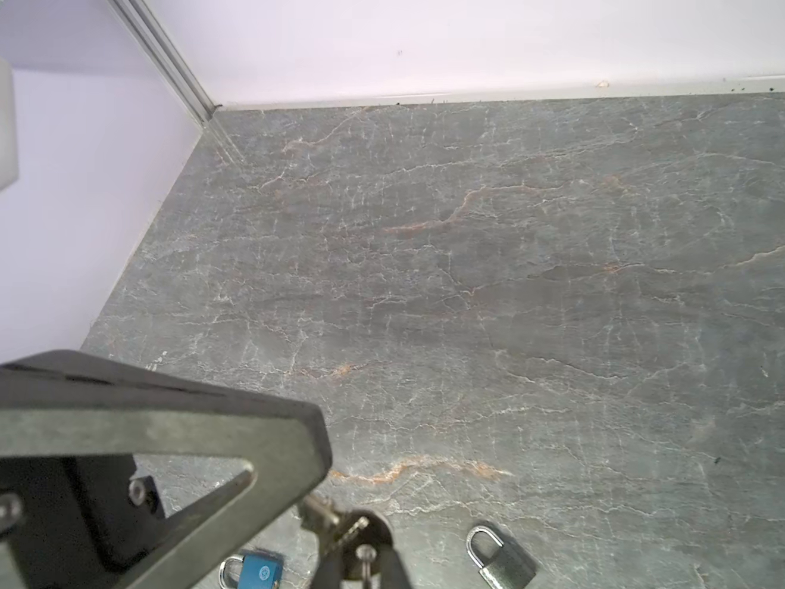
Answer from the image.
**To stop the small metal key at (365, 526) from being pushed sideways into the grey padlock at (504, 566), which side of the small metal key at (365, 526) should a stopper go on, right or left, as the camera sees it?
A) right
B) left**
A

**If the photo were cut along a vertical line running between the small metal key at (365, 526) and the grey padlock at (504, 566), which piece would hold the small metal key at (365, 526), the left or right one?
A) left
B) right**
A

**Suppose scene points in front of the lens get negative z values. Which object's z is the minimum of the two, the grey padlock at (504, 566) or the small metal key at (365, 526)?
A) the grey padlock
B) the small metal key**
A

